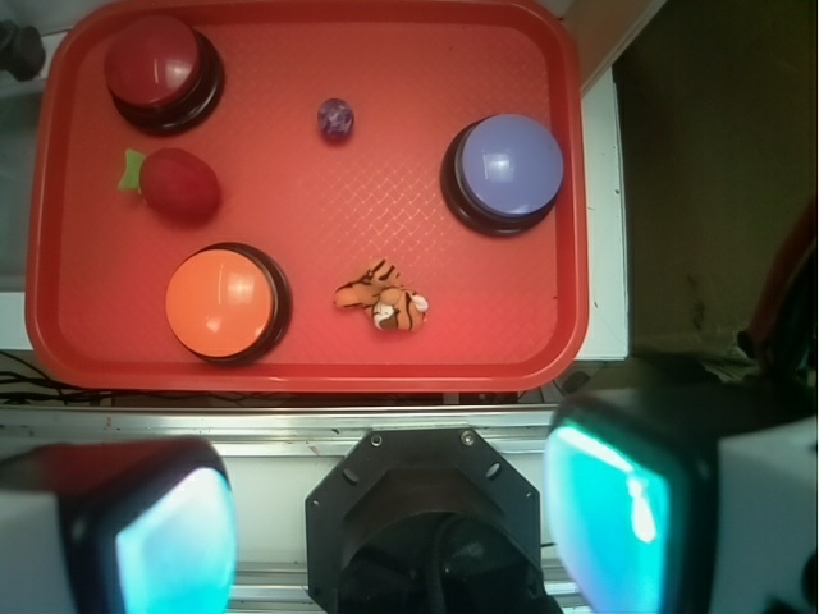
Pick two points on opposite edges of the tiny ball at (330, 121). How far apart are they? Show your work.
True size ~ 2.5 cm
Edge pixels: (318, 121), (353, 121)
Apparent size = 353 - 318 = 35 px
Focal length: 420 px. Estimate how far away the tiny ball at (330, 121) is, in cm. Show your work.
Depth = focal length * true size / apparent size = 420 * 2.5 / 35 = 30.0 cm
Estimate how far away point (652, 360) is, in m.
0.305
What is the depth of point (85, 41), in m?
0.303
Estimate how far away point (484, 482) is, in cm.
26.4
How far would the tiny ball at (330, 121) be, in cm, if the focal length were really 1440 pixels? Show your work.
Depth = focal length * true size / apparent size = 1440 * 2.5 / 35 = 102.9 cm
